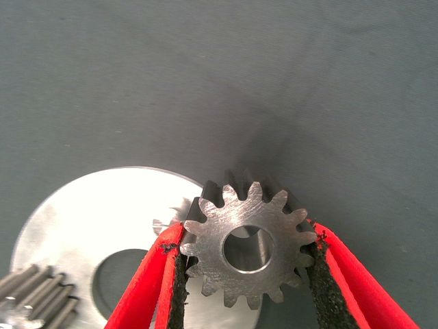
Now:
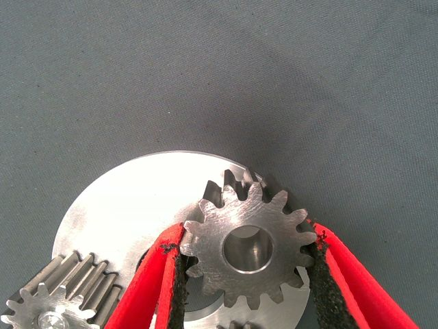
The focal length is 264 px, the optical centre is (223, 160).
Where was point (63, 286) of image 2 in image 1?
[12, 298]
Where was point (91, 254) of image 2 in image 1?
[47, 267]
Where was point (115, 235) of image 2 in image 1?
[71, 248]
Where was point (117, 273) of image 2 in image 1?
[73, 285]
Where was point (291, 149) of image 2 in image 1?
[233, 163]
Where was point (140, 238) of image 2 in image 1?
[95, 250]
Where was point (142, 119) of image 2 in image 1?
[95, 140]
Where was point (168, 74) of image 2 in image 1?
[116, 98]
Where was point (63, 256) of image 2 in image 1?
[20, 269]
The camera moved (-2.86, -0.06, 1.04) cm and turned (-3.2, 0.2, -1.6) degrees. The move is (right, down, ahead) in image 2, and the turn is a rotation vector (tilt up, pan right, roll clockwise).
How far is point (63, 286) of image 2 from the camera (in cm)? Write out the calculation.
Same point in image 1: (12, 298)
Lens distortion: small
Corrected for the turn = (12, 298) rotated by (3.2, -0.2, 1.6) degrees = (13, 274)
Disparity in x = 13 − 63 = -50 px
Pixels from centre = 13 − 223 = -210 px
Depth = (focal length × move right − pixels from centre × move ahead) ÷ disparity = (264 × (-2.86) − (-210) × 1.04) ÷ (-50) = (-755.04 − (-218.4)) ÷ (-50) = -536.64 ÷ (-50) = 10.7 cm
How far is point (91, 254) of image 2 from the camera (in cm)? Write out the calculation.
Same point in image 1: (47, 267)
Lens distortion: small
Corrected for the turn = (47, 267) rotated by (3.2, -0.2, 1.6) degrees = (47, 246)
Disparity in x = 47 − 91 = -44 px
Pixels from centre = 47 − 223 = -176 px
Depth = (focal length × move right − pixels from centre × move ahead) ÷ disparity = (264 × (-2.86) − (-176) × 1.04) ÷ (-44) = (-755.04 − (-183.04)) ÷ (-44) = -572 ÷ (-44) = 13.0 cm
